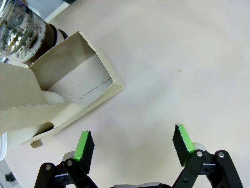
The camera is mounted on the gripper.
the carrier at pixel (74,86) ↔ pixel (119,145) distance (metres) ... 0.138
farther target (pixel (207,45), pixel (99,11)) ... pixel (99,11)
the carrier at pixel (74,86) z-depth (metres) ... 0.258
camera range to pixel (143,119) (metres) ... 0.237
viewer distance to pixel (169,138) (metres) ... 0.229
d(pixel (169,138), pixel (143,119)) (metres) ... 0.056
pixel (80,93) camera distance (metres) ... 0.256
